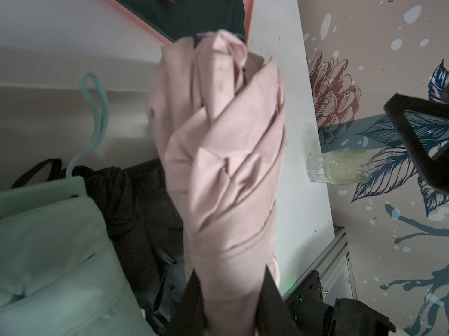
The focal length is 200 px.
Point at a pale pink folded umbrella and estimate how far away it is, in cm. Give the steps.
Location: (220, 162)
Endpoints: (166, 184), (278, 182)
Span in the image = √((278 - 166)² + (184 - 182)²) = 112 px
True span ≈ 3.9 cm
Distance from the camera = focal length × true span / span in the image = 200 × 3.9 / 112 = 7.0 cm
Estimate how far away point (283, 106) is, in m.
0.072
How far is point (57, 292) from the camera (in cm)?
10.6
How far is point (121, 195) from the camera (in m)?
0.163
